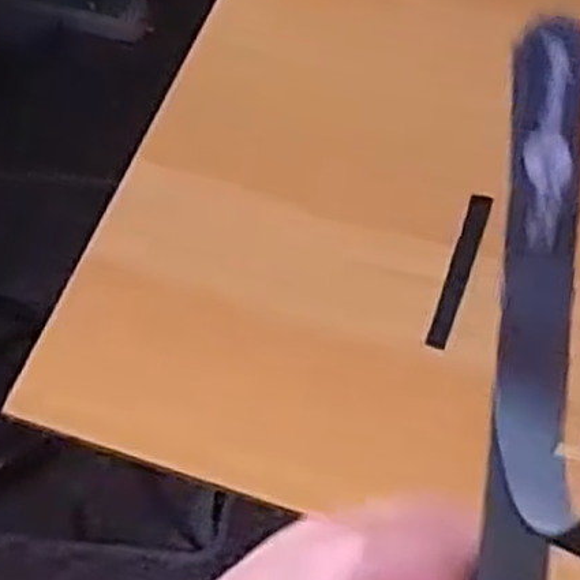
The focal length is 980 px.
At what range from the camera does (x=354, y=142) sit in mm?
490

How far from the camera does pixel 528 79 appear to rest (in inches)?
10.36

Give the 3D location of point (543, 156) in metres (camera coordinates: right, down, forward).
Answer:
(0.071, -0.037, 0.267)

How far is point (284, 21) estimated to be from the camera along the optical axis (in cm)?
48.4

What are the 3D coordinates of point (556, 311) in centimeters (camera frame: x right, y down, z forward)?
(7.7, 0.6, 28.0)

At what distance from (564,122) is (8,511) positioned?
2.670ft

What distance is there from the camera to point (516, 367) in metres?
0.278

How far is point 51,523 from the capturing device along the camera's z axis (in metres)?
0.970

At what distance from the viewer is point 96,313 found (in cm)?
44.0

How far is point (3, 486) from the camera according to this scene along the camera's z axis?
96.6 cm

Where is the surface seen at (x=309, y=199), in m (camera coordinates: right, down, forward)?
(0.010, -0.045, 0.486)

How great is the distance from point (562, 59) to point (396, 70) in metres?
0.232

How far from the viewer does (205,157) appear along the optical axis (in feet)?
1.545

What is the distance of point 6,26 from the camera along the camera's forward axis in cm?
109.5
